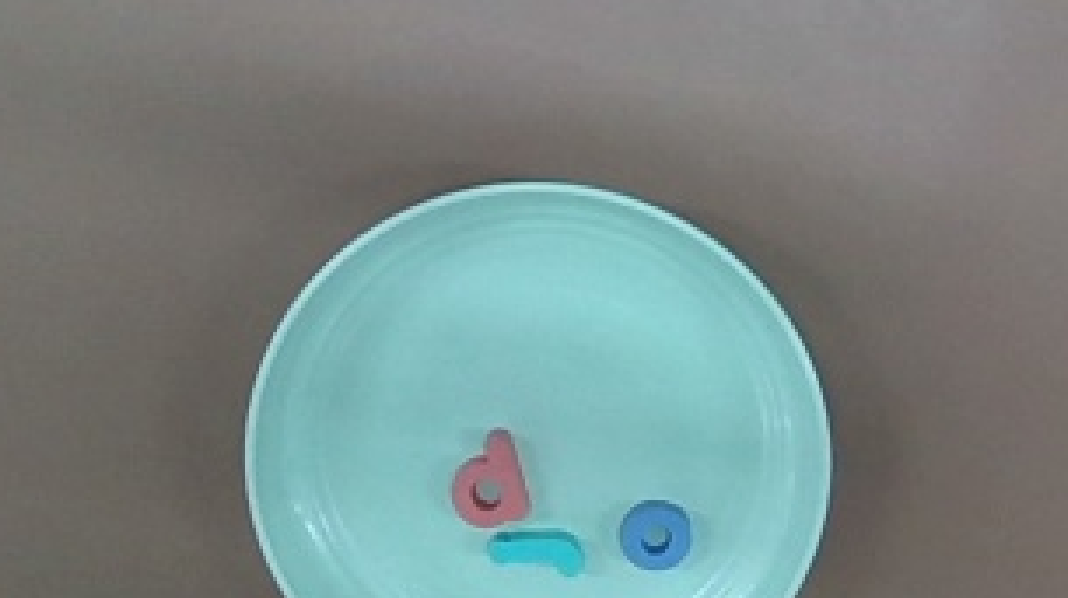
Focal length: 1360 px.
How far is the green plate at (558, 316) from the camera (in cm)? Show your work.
Actual size ≈ 19.7 cm
Edges: (246, 459), (831, 459)
Size in the image = 831 - 246 = 585 px
Distance = focal length * actual size / size in the image = 1360 * 19.7 / 585 = 45.8 cm
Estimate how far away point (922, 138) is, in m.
0.47
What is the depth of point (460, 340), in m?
0.47
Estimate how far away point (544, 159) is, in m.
0.47
